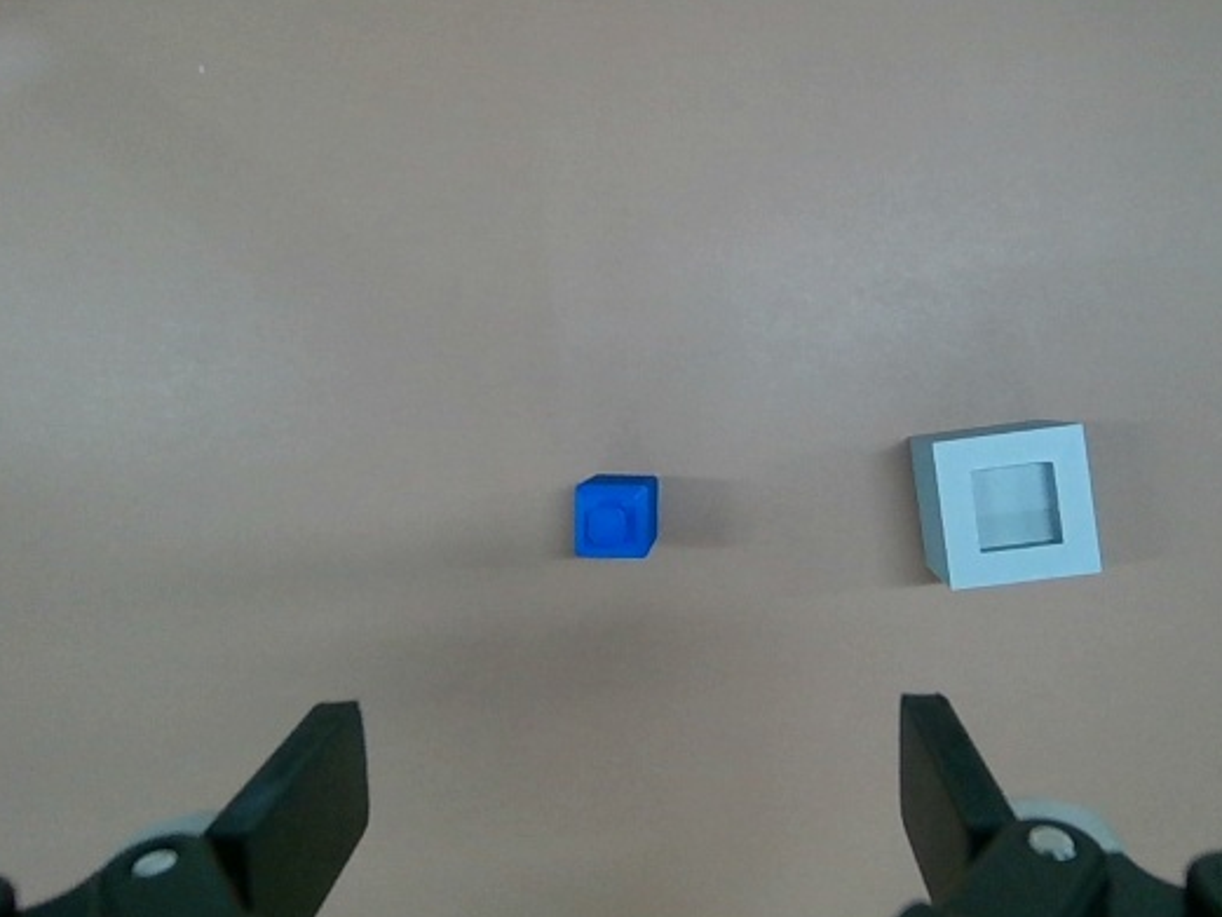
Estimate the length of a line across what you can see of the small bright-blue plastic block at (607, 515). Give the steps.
True span: about 5.3 cm
Edges: (575, 515), (657, 515)
Span in pixels = 657 - 575 = 82 px
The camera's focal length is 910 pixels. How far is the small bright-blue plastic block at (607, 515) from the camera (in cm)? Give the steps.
Depth = focal length * true span / span in pixels = 910 * 5.3 / 82 = 58.8 cm
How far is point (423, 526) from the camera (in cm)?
64.3
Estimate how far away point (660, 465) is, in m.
0.634
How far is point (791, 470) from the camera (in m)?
0.629
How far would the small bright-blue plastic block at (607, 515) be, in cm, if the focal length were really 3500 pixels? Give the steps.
Depth = focal length * true span / span in pixels = 3500 * 5.3 / 82 = 226.2 cm
